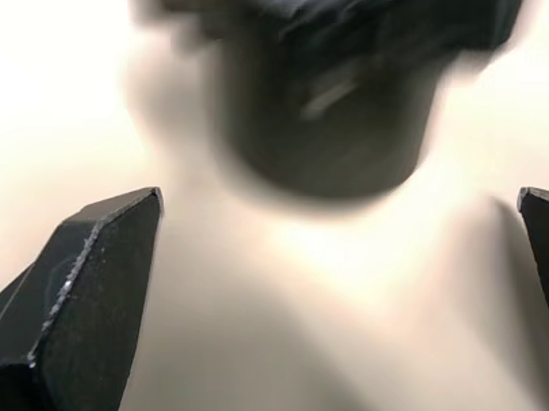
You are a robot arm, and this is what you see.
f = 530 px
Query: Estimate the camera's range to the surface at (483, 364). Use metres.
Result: The camera is 0.09 metres from the surface at (483, 364).
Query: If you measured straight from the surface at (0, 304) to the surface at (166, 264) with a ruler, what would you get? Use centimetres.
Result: ~4 centimetres
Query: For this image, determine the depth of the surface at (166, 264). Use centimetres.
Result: Its depth is about 11 centimetres.
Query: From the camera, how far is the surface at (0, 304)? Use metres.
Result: Roughly 0.07 metres.
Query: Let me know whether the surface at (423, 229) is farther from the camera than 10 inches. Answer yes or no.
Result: no
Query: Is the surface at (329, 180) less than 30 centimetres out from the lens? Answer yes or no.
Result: yes
